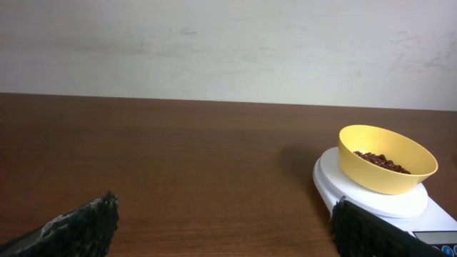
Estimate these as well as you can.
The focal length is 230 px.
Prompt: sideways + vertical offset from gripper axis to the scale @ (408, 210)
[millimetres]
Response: 226 millimeters right, 146 millimeters down.

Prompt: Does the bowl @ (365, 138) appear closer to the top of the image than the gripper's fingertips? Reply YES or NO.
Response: YES.

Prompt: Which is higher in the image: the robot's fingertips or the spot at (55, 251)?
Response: The robot's fingertips.

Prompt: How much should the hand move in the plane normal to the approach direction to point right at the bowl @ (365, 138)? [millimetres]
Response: 219 millimeters right, 104 millimeters down.

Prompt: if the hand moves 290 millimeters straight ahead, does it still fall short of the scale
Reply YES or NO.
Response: NO.

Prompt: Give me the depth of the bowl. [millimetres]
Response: 369 millimeters.

